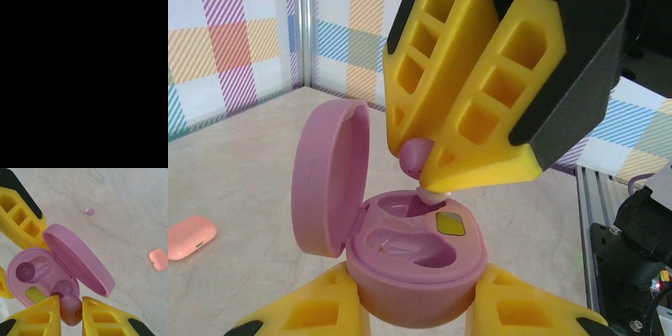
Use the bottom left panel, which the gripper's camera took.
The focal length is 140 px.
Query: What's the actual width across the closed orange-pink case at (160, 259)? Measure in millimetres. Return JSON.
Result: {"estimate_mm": 46}
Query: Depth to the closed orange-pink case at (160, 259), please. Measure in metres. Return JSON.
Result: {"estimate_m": 0.380}
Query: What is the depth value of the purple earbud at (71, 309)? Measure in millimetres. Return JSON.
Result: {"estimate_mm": 81}
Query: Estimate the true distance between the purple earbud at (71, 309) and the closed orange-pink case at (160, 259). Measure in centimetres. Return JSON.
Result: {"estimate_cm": 39.1}
